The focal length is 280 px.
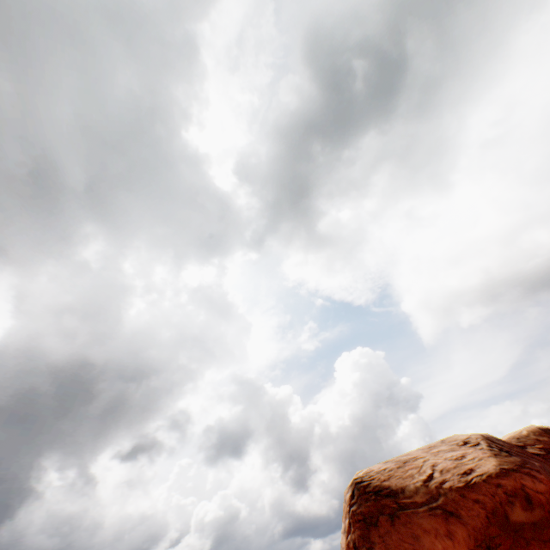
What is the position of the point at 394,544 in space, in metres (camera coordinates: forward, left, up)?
(12.17, -5.31, -11.92)

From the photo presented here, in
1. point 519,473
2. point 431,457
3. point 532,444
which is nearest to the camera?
point 519,473

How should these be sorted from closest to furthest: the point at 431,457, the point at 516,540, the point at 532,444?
1. the point at 516,540
2. the point at 431,457
3. the point at 532,444

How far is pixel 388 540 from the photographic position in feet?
40.7

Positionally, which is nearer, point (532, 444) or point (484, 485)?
point (484, 485)

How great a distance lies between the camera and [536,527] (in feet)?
37.9

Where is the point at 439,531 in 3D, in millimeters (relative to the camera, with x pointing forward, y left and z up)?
(11594, -6938, -10815)

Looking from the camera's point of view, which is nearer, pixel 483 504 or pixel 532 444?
pixel 483 504

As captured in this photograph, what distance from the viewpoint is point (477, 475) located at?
13.0 m

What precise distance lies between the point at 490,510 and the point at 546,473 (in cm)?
575

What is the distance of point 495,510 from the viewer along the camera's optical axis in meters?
11.7

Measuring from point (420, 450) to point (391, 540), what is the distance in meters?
7.15

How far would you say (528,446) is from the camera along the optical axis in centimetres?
1819

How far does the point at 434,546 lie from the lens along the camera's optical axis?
1131 cm

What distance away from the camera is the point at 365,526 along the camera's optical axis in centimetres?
1334

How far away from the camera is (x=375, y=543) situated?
1268 cm

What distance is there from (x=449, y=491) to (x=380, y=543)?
394 centimetres

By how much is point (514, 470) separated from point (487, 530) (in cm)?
313

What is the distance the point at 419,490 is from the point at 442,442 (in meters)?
6.68

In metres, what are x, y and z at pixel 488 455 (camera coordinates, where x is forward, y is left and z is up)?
(14.35, -11.14, -9.40)

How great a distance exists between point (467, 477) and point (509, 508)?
1613 millimetres

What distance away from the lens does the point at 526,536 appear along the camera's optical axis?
37.6ft

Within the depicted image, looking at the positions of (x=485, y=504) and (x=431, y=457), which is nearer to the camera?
(x=485, y=504)
